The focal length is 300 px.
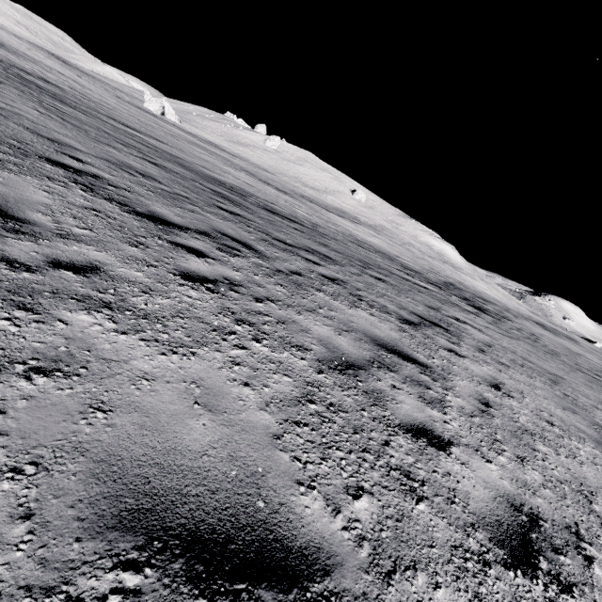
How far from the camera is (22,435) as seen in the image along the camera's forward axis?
146cm

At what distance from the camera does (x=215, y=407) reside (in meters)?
2.17

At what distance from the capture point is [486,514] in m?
2.51

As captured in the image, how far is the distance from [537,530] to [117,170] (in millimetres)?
9393

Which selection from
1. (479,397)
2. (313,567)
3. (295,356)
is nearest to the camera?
(313,567)

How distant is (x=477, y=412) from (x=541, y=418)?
2205 millimetres

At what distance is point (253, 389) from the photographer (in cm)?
254

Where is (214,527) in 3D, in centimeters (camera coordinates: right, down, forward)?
(-43, 112, 150)

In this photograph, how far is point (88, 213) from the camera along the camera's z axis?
418 cm

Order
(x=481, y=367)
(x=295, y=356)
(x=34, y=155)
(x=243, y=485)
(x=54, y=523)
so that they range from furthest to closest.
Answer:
1. (x=481, y=367)
2. (x=34, y=155)
3. (x=295, y=356)
4. (x=243, y=485)
5. (x=54, y=523)

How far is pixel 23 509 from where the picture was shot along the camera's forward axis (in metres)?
1.23

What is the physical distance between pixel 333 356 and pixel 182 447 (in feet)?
7.54

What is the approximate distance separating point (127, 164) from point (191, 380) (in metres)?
8.56

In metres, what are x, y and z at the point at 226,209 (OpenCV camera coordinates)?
(-2.31, -2.84, 9.30)

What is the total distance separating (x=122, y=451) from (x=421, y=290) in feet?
46.8

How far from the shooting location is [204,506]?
5.11 feet

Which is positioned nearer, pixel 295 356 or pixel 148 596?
pixel 148 596

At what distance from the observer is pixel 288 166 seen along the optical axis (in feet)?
214

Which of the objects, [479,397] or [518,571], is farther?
[479,397]

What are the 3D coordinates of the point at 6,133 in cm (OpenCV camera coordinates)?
(-560, -319, 572)

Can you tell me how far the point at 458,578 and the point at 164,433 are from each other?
203cm

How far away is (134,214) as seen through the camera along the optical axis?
5020mm

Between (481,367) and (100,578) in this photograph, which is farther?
(481,367)
